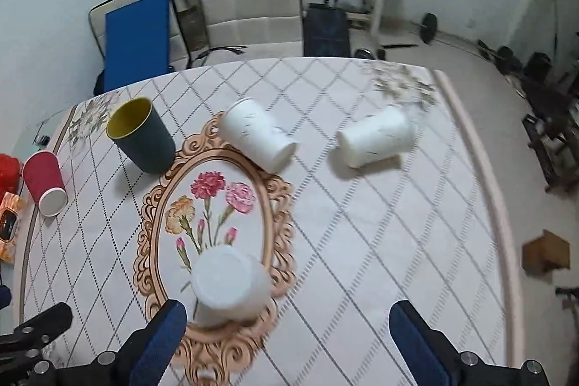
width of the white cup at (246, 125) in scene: 0.06 m
